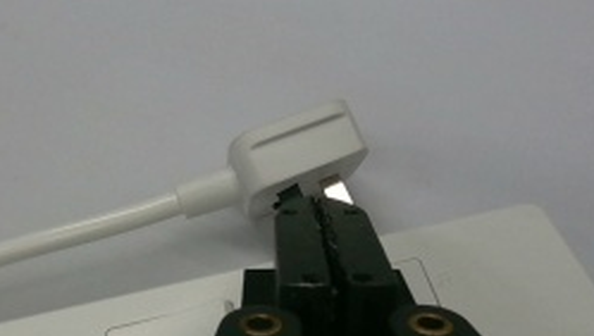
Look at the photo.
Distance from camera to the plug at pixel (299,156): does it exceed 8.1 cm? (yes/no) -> Yes.
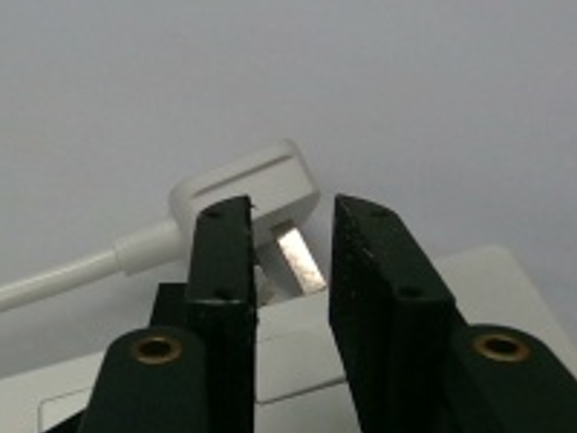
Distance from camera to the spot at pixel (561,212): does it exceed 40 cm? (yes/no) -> No.
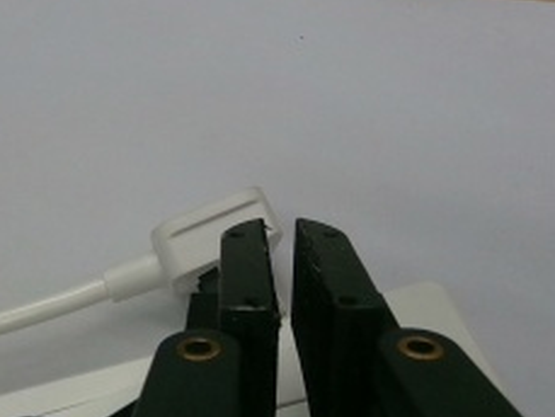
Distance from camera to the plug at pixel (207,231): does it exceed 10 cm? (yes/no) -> Yes.
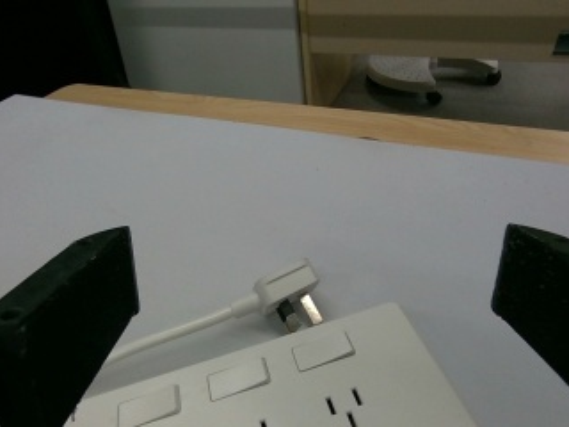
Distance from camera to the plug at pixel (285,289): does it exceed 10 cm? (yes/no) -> Yes.
